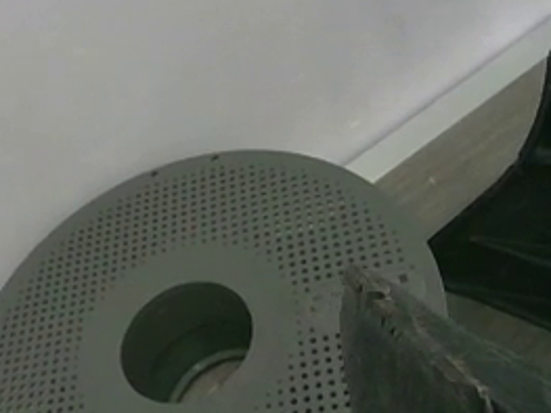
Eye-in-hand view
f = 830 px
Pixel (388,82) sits 46 centimetres from the camera.
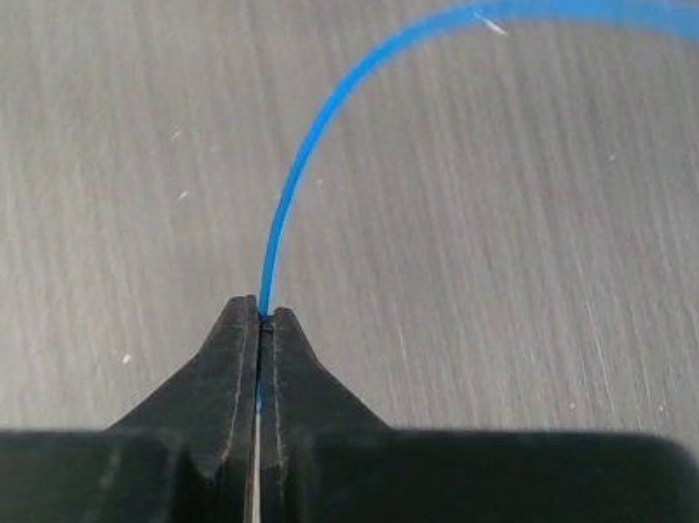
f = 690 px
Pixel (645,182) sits 44 centimetres from the camera.
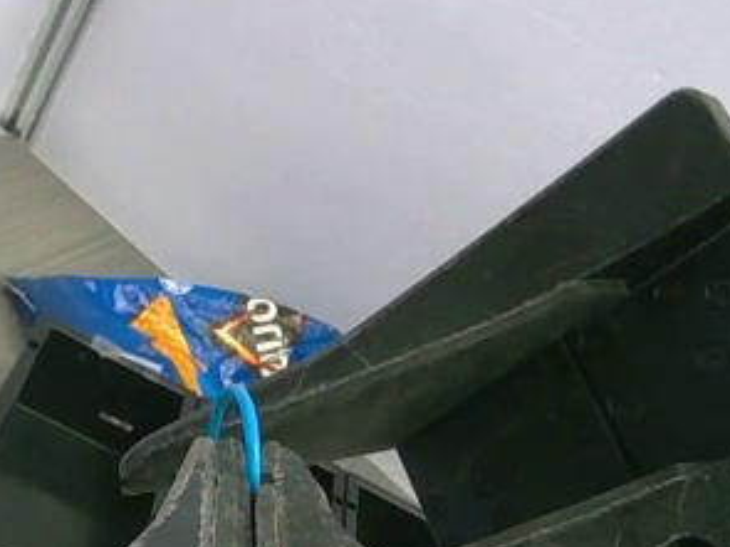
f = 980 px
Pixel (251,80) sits 86 centimetres from the camera.
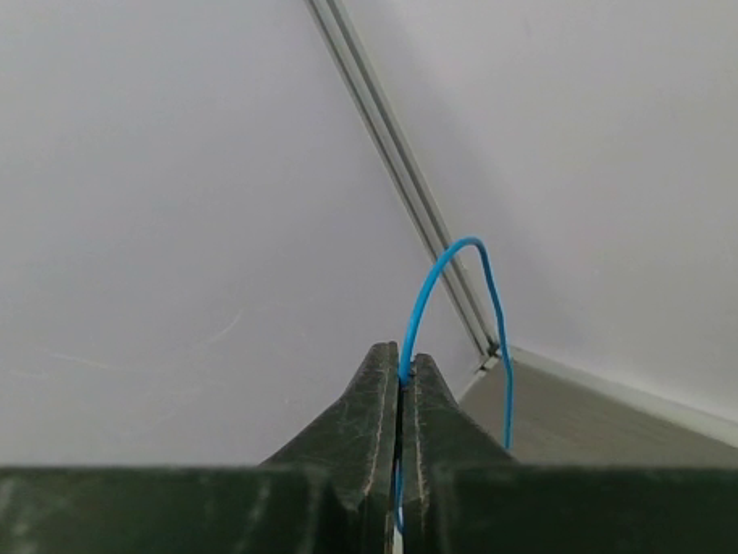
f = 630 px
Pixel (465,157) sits 76 centimetres from the camera.
